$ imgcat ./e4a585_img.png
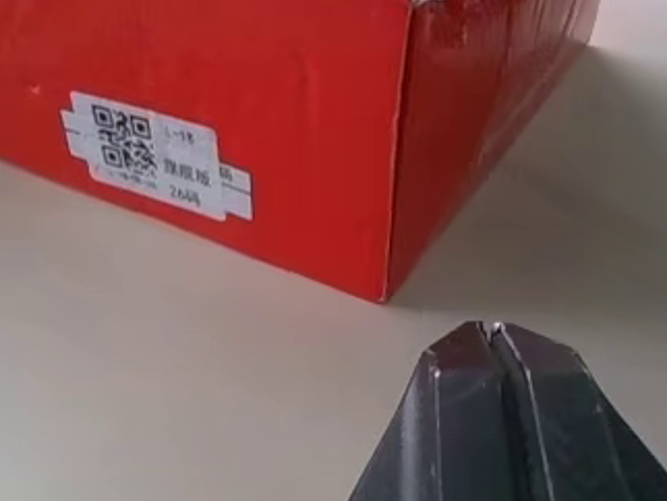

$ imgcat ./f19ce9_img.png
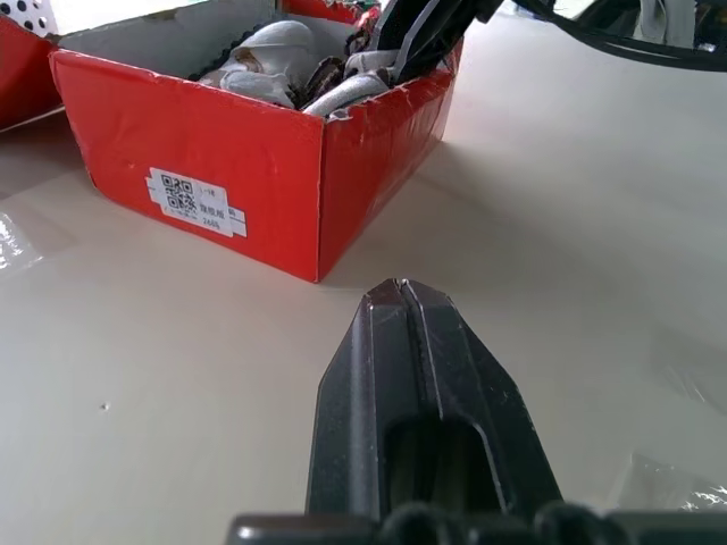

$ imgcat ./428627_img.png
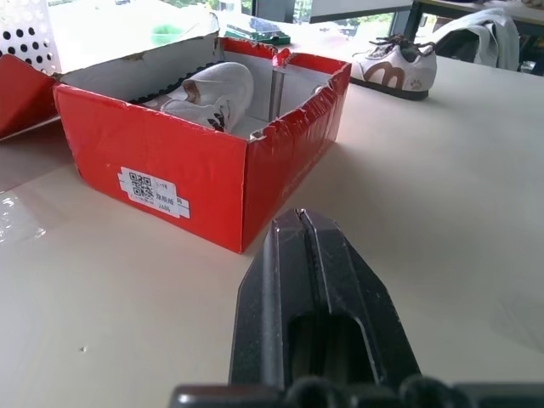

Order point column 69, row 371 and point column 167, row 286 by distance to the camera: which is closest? Point column 69, row 371
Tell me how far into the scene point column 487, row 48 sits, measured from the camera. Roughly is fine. ~71 centimetres
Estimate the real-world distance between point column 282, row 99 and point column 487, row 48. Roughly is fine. ~64 centimetres
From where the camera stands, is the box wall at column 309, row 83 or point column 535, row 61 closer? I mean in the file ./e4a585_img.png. The box wall at column 309, row 83
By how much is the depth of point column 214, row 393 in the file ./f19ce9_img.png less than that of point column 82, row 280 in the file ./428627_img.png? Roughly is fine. 2 centimetres
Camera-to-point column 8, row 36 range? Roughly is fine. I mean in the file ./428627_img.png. ~32 centimetres
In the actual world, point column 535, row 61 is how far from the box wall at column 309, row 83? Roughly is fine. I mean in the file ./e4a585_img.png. ~10 centimetres
